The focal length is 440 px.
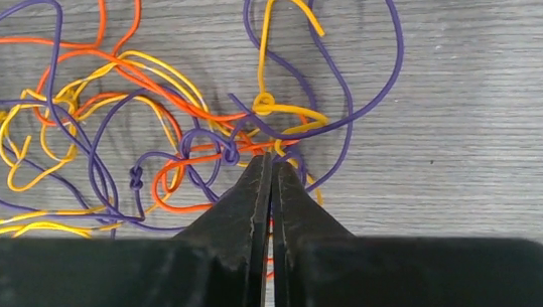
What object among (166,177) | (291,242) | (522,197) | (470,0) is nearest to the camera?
(291,242)

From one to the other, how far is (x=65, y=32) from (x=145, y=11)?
0.039m

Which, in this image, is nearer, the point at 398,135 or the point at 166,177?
the point at 398,135

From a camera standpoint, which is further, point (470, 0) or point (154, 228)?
point (154, 228)

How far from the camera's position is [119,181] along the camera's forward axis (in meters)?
0.208

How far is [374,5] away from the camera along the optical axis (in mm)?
162

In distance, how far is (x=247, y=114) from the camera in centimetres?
18.3

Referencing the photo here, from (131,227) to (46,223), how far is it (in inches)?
1.66

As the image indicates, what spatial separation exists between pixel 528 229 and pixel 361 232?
6.9 cm

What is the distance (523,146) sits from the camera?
0.558 feet

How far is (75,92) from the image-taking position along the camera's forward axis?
19.3 cm

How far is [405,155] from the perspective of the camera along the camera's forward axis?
180 millimetres

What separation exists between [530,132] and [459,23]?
5.2 centimetres

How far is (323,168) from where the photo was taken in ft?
0.617

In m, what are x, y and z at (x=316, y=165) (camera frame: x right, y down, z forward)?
(0.019, 0.005, 0.188)

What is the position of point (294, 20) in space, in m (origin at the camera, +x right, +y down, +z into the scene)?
(0.009, -0.053, 0.169)

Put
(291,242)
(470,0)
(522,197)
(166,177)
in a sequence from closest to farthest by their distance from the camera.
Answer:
(291,242), (470,0), (522,197), (166,177)

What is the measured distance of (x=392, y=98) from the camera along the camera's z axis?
17.3 cm

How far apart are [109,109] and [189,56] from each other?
1.82 inches

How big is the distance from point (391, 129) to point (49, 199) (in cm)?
16.7

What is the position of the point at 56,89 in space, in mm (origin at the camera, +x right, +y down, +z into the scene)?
(-98, -30, 198)

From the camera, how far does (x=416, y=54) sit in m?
0.166

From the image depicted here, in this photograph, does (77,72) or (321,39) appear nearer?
(321,39)
